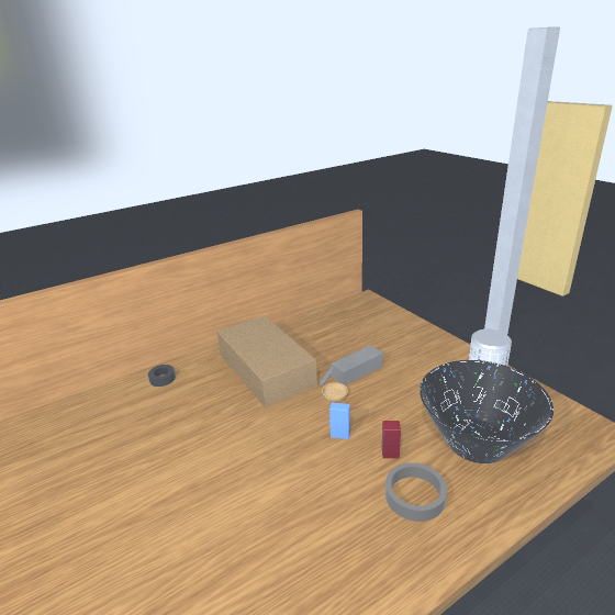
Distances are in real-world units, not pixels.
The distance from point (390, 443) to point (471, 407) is 19 cm.
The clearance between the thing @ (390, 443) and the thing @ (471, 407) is 5 cm.
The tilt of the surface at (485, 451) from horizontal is 62°.
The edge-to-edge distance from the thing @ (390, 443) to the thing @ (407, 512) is 3 cm.
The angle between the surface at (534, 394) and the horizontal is 64°.
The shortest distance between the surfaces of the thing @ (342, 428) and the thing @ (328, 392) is 8 cm.
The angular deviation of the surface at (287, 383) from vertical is 0°.
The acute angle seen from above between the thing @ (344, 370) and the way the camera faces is 56°.
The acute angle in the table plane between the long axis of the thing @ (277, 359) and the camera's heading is 30°.
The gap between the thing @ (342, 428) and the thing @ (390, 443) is 6 cm.
